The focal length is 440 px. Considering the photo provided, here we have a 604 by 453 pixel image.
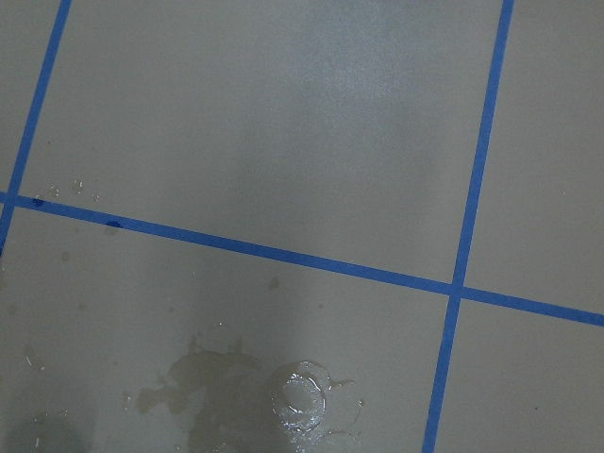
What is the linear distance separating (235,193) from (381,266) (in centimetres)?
14.4

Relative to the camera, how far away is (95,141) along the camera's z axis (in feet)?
1.284

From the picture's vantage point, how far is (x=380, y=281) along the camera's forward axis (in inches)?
14.90

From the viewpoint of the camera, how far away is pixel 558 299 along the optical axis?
376 millimetres

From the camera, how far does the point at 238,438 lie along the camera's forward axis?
0.369 meters

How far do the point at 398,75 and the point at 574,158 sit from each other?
0.565 feet

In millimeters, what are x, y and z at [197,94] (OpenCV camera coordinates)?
(-95, -118, 394)

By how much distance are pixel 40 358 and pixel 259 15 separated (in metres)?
0.361

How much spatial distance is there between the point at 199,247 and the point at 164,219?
4.0 centimetres

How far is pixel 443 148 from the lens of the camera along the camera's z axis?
38.7 cm

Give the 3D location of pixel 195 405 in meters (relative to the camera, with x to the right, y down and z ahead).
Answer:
(-0.091, 0.154, 0.371)

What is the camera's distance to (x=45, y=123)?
0.393 meters

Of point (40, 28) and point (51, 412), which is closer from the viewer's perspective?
point (51, 412)

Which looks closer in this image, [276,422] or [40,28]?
[276,422]

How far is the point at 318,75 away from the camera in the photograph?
0.394 metres

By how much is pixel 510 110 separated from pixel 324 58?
0.568ft

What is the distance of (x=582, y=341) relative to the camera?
37.3 cm

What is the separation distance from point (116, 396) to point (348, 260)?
23.2 centimetres

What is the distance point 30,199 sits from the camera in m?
0.388

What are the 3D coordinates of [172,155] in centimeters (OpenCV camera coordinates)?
(-11.6, -6.2, 39.0)
